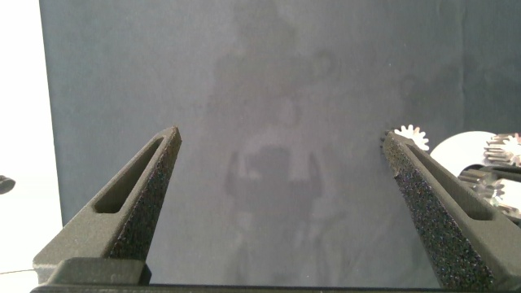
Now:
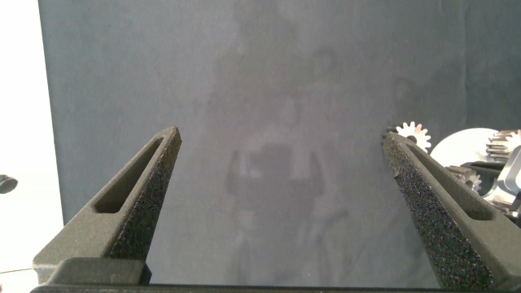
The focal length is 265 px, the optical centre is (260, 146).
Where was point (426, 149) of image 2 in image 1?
[424, 151]
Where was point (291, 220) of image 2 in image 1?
[289, 221]
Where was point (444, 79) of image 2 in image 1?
[442, 82]
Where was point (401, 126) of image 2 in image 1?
[399, 129]
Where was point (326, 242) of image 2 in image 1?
[325, 243]
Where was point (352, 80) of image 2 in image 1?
[351, 83]
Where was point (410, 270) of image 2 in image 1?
[408, 272]
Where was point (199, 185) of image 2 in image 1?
[199, 186]
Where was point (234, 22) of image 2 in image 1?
[234, 25]
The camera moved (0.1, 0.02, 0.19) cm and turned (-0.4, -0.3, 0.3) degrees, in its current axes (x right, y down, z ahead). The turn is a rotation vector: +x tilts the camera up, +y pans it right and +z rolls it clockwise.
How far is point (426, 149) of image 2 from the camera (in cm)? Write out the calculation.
In image 1: (424, 151)
Lens distortion: small
With the camera's turn undone = (424, 151) rotated by (0.4, 0.3, -0.3) degrees = (426, 148)
Parallax in y = 148 - 149 = -1 px, too small to triangulate
Estimated depth ≈ 36.8 cm
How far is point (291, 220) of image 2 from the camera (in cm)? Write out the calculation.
In image 1: (289, 221)
Lens distortion: small
With the camera's turn undone = (289, 221) rotated by (0.4, 0.3, -0.3) degrees = (291, 219)
Parallax in y = 219 - 220 = -1 px, too small to triangulate
Estimated depth ≈ 37.6 cm
